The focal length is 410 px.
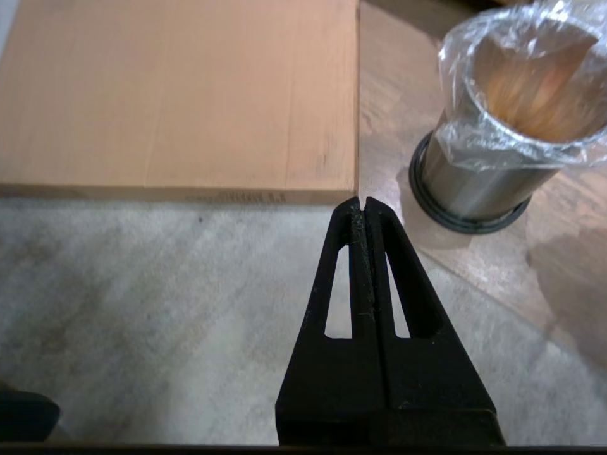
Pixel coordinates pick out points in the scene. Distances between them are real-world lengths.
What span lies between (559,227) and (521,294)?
0.153 meters

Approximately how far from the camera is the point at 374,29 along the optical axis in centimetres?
92.4

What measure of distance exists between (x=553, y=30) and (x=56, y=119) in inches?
32.78

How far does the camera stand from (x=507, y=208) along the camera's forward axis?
67.5cm

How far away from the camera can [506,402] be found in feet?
2.155

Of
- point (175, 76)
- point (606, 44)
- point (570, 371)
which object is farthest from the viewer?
point (175, 76)

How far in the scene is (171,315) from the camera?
75.1 centimetres

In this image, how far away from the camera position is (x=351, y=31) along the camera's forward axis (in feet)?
2.730

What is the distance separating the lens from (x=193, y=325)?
74.3 centimetres

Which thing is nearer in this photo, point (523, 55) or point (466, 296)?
point (523, 55)

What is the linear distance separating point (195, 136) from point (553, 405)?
30.40 inches

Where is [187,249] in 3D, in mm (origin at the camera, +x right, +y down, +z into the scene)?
(-216, 42, 784)

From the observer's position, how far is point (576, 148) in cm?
45.8

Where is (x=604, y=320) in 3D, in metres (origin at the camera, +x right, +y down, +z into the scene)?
(0.526, 0.163, 0.686)

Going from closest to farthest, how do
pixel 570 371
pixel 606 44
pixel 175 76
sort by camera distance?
pixel 606 44 < pixel 570 371 < pixel 175 76

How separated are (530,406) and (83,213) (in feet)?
2.879

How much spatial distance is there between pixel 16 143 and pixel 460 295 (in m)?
0.853

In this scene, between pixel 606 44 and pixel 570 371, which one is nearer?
pixel 606 44

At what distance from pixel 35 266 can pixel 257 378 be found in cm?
47.5

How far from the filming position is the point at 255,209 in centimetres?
79.7

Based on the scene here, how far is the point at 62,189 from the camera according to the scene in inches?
30.55

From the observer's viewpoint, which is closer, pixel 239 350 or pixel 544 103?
pixel 544 103

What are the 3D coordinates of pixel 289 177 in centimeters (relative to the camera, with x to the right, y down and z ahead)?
(-2.3, -8.8, 73.4)
